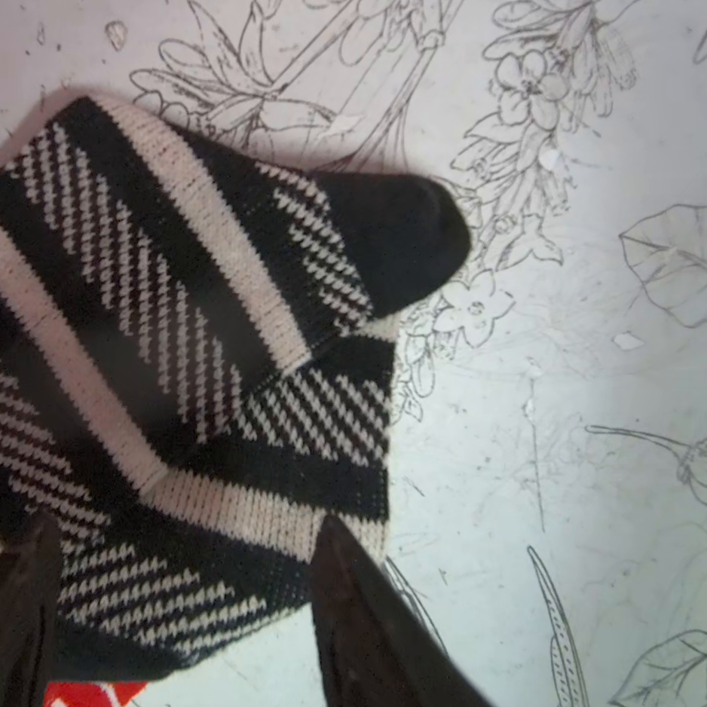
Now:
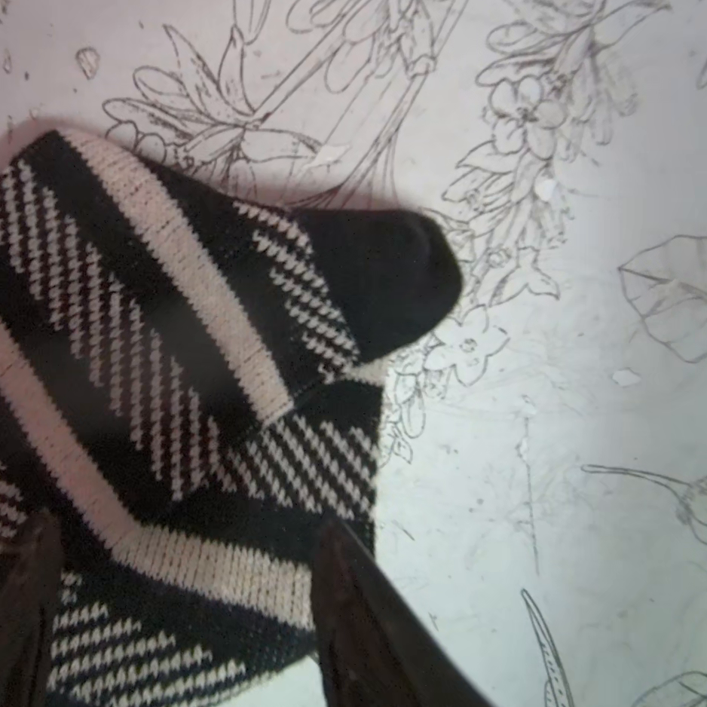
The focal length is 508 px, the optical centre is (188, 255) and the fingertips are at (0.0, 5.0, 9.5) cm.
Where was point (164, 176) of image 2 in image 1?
[190, 139]
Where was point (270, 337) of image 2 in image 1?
[289, 291]
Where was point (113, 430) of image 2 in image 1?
[142, 376]
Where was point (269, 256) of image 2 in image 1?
[289, 213]
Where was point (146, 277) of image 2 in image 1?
[172, 233]
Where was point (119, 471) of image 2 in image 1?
[147, 415]
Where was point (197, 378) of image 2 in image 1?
[220, 328]
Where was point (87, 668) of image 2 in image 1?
[116, 603]
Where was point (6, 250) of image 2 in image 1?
[41, 208]
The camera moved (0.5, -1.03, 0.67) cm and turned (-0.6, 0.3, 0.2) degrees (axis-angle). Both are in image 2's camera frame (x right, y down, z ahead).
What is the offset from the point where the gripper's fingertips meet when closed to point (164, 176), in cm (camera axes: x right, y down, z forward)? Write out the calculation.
Match in image 1: (190, 139)
Lens distortion: small
Without the rotation = (190, 139) rotated by (0.6, -0.3, -0.2) degrees = (187, 133)
Disparity in y = 133 − 176 = -43 px
Pixels from centre = 133 − 255 = -122 px
Depth = (focal length × move down − pixels from centre × move ahead) / disparity = (508 × (-1.03) − (-122) × 0.67) / (-43) = (-523.24 − (-81.74)) / (-43) = -441.5 / (-43) = 10.3 cm
Right of the camera = (x − centre x) × depth / focal length = (164 − 188) × 10.3 / 508 = -0.5 cm
Down from the camera = (y − centre y) × depth / focal length = (176 − 255) × 10.3 / 508 = -1.6 cm
Offset = (right, down, depth) − fingertips = (-0.5, -1.6, 10.3) − (0.0, 5.0, 9.5) = (-0.5, -6.6, 0.8) cm
Between the fingers? no
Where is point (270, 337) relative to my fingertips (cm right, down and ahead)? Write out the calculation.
Match in image 1: (289, 291)
Lens distortion: small
Without the rotation = (289, 291) rotated by (0.6, -0.3, -0.2) degrees = (286, 285)
Disparity in y = 285 − 337 = -52 px
Pixels from centre = 285 − 255 = 30 px
Depth = (focal length × move down − pixels from centre × move ahead) / disparity = (508 × (-1.03) − 30 × 0.67) / (-52) = (-523.24 − 20.1) / (-52) = -543.34 / (-52) = 10.4 cm
Right of the camera = (x − centre x) × depth / focal length = (270 − 188) × 10.4 / 508 = 1.7 cm
Down from the camera = (y − centre y) × depth / focal length = (337 − 255) × 10.4 / 508 = 1.7 cm
Offset = (right, down, depth) − fingertips = (1.7, 1.7, 10.4) − (0.0, 5.0, 9.5) = (1.7, -3.3, 0.9) cm
Between the fingers? no
